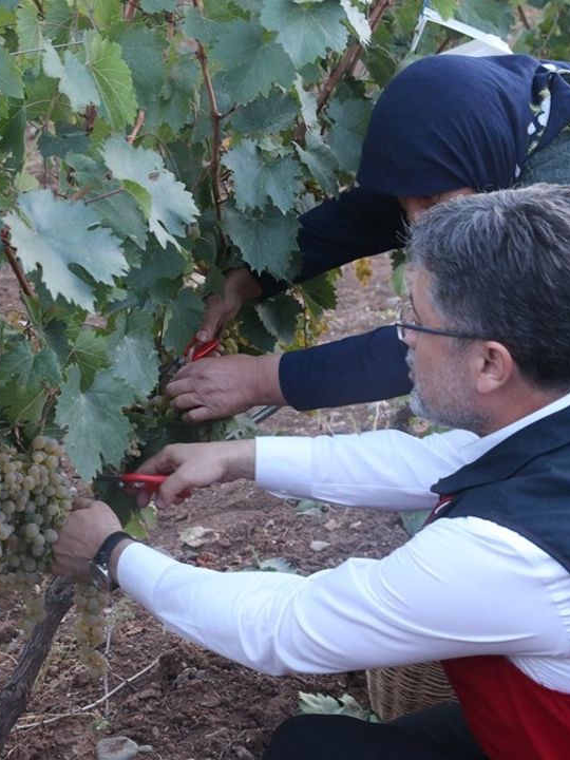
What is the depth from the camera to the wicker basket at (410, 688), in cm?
302.0
